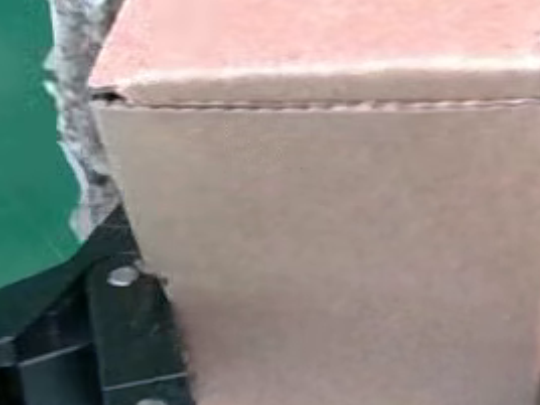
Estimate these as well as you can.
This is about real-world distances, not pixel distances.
Checking: how far is the spot at pixel x=317, y=335 from the spot at pixel x=166, y=307? Round it. Say it as you would aloud.
two centimetres
How far does the camera sit from the spot at pixel x=69, y=339? Round it. Say it as you would aloud.
twelve centimetres
Guess how far the spot at pixel x=317, y=335 is from the lens. Round it. Say it as you would aloud.
thirteen centimetres
Please report the distance between the lens and the spot at pixel x=281, y=309. Round it. Say it as you would aloud.
twelve centimetres
Is the spot at pixel x=166, y=307 more distant from the camera than 6 centimetres?
yes
What's the camera depth reading for the spot at pixel x=123, y=351? Round it. Say it as you would aloud.
eleven centimetres
